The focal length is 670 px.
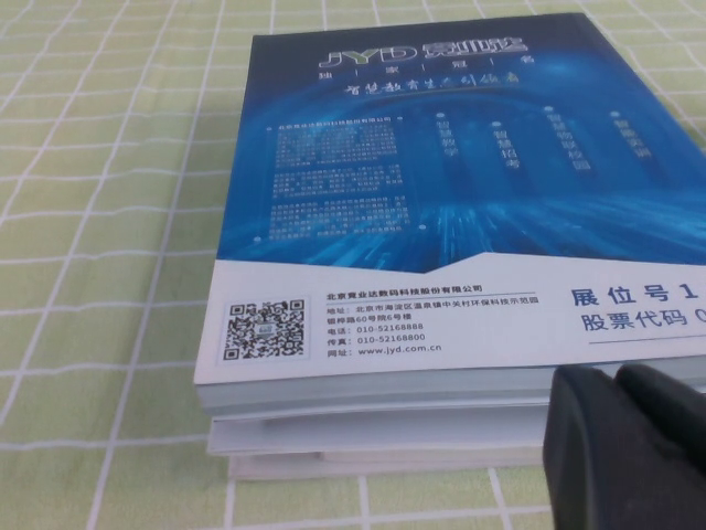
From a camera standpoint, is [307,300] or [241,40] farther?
[241,40]

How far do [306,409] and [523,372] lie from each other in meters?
0.074

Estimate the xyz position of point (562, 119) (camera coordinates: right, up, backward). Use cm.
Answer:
(10.6, 7.6, -33.1)

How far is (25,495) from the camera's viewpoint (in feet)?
0.831

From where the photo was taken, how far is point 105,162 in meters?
0.436

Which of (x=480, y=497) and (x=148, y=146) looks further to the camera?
(x=148, y=146)

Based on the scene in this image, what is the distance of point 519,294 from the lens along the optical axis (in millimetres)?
240

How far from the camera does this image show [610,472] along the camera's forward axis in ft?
0.259

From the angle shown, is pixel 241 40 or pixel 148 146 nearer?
pixel 148 146

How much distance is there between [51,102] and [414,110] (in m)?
0.305

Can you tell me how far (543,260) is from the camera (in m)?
0.253

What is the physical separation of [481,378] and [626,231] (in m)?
0.092

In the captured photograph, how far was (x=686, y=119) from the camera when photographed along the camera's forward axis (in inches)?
18.04

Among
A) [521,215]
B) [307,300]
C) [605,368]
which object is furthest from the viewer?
[521,215]

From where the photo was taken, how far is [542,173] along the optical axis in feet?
0.972

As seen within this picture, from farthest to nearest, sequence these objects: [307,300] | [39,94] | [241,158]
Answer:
[39,94]
[241,158]
[307,300]

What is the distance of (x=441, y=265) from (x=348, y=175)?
0.248ft

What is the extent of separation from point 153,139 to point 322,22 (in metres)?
0.233

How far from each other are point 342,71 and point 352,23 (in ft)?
0.790

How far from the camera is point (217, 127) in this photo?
0.467 meters

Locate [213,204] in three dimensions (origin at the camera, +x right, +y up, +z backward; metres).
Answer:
(-0.078, 0.041, -0.394)

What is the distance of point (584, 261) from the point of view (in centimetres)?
25.1

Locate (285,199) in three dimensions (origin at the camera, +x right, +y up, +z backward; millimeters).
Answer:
(-27, 33, -294)
